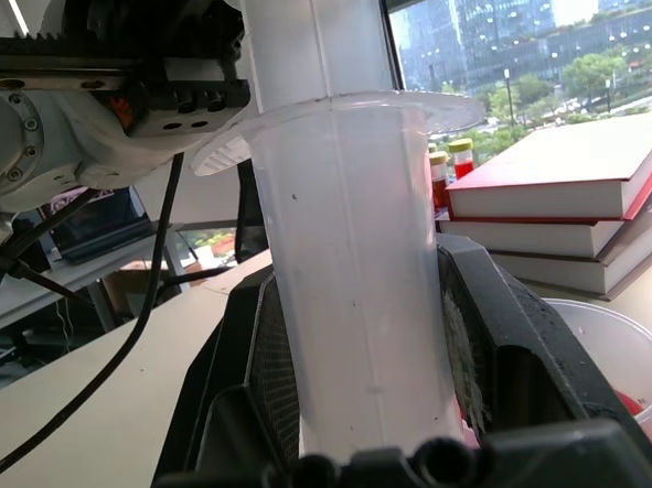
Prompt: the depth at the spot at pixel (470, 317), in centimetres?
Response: 7.1

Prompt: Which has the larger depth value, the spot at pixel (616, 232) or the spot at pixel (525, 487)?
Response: spot at pixel (616, 232)

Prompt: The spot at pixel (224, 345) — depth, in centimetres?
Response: 7.0

